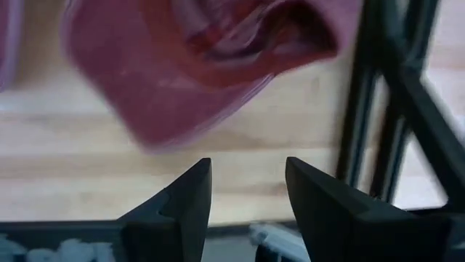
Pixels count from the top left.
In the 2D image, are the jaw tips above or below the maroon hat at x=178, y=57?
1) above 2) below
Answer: 2) below
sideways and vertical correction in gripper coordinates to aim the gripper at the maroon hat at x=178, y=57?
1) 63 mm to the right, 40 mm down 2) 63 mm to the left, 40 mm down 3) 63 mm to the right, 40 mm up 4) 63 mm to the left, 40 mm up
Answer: 4) 63 mm to the left, 40 mm up
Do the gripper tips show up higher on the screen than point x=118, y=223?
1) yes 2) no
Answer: 1) yes
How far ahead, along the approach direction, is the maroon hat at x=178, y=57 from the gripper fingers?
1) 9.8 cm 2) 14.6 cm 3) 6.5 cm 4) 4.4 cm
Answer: 2) 14.6 cm
